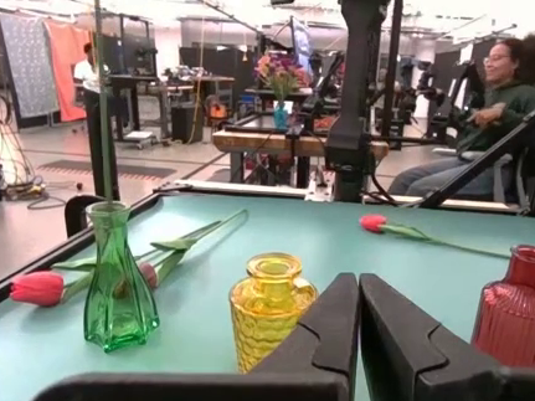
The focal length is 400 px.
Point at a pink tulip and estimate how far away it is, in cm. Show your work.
Position in the image: (39, 287)
Edges: (34, 303), (40, 271)
Size in the image = √((40 − 34)² + (303 − 271)²) = 33 px
Real size ≈ 3.3 cm
Distance = focal length × real size ÷ size in the image = 400 × 3.3 ÷ 33 = 40.0 cm
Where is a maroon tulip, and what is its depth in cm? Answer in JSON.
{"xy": [373, 221], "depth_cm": 68.7}
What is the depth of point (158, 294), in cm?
45.9
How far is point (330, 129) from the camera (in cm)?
72.3
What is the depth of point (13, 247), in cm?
251.3
